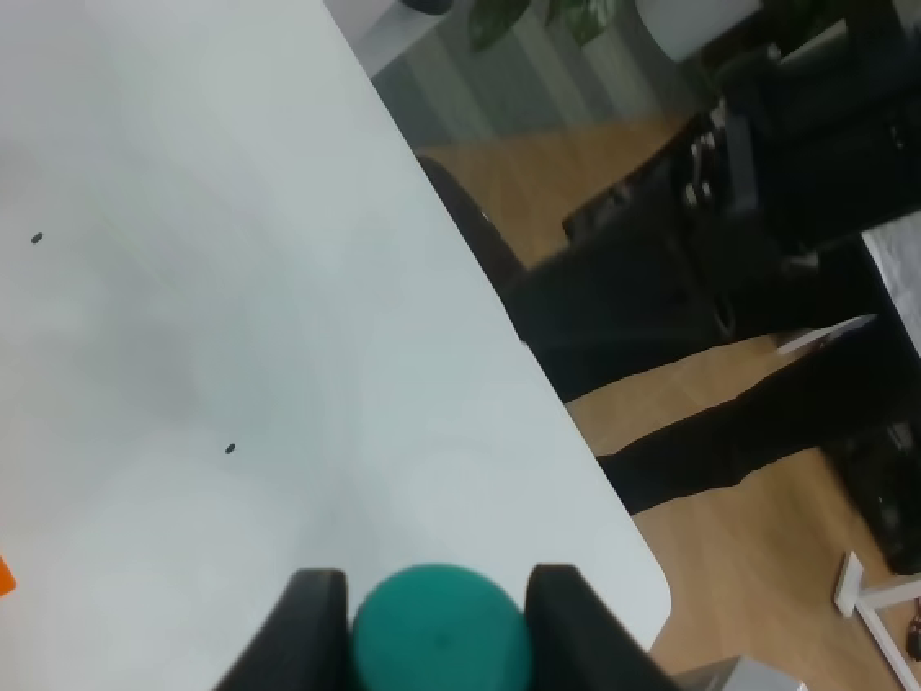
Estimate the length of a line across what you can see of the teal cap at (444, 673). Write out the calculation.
Actual size ≈ 1.9 cm
Endpoints: (349, 667), (532, 680)
Size in pixels = √((532 − 349)² + (680 − 667)²) = 183 px
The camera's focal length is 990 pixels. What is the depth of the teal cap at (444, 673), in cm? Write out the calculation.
Depth = focal length × actual size / size in pixels = 990 × 1.9 / 183 = 10.3 cm
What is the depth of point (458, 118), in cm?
242.2
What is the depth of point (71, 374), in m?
0.41
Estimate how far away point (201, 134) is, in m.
0.55
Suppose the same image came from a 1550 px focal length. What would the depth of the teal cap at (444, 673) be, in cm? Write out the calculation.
Depth = focal length × actual size / size in pixels = 1550 × 1.9 / 183 = 16.1 cm
